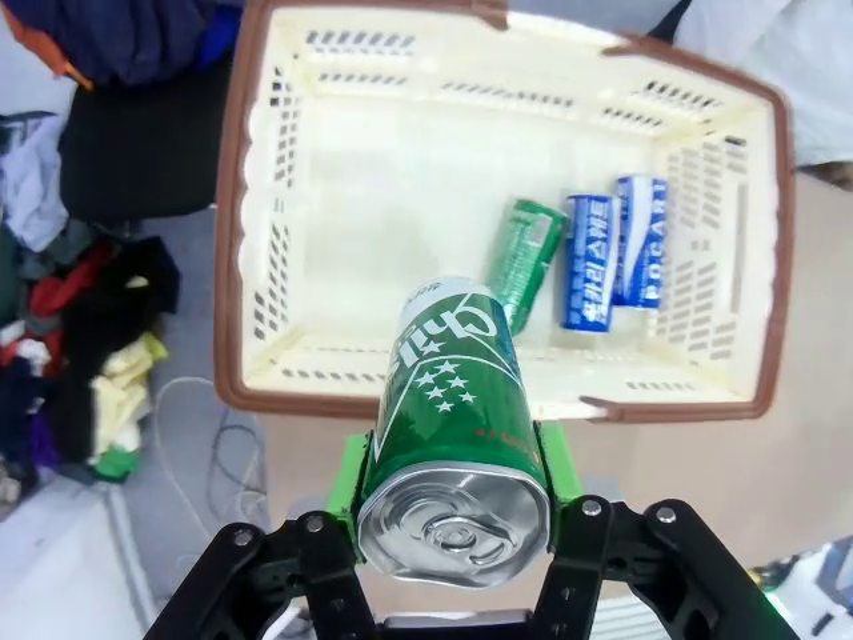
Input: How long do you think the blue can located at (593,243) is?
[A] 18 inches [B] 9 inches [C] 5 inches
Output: [C] 5 inches
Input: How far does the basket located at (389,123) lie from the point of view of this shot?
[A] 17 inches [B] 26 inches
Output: [A] 17 inches
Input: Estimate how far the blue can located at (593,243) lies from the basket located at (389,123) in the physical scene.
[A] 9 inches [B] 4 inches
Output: [A] 9 inches
